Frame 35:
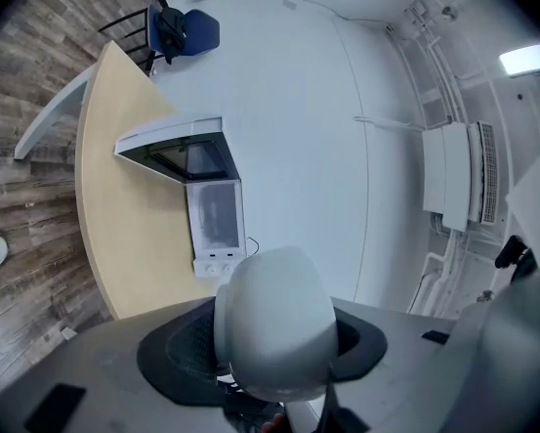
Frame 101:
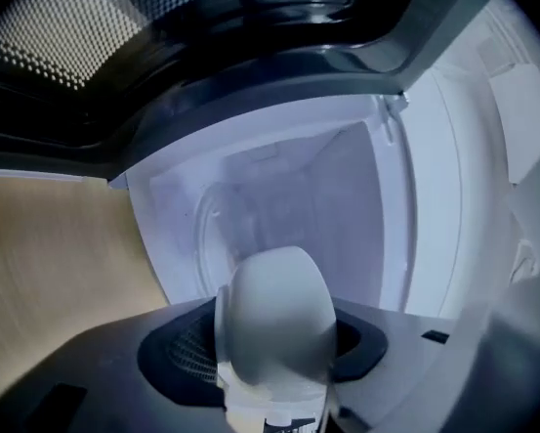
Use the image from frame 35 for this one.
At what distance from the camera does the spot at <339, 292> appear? 1.36 metres.
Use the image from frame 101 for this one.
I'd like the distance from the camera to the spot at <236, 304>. 0.07 metres.
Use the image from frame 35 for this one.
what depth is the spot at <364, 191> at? 1.21 metres.
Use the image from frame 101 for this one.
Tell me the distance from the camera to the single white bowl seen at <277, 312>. 0.06 metres.
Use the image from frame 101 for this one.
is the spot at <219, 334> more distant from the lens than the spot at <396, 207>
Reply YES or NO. NO.
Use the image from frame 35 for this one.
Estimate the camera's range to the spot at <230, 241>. 0.60 metres.
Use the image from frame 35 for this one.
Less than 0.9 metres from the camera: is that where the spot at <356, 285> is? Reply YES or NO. NO.
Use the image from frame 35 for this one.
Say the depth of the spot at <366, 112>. 1.09 metres.
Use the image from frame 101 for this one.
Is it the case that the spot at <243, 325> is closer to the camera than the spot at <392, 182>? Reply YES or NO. YES.
